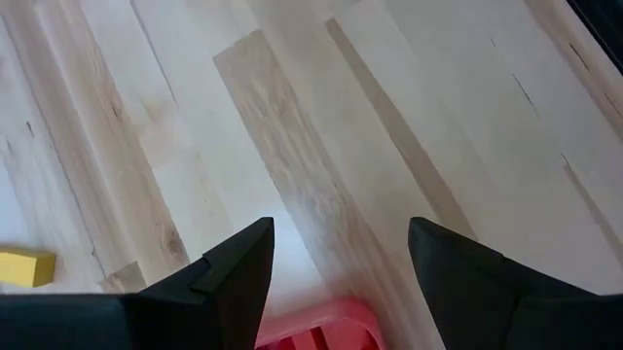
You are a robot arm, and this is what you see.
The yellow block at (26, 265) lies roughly 0.29 metres from the fingertips.
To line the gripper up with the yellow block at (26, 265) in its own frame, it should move 0.24 metres left and 0.10 metres down.
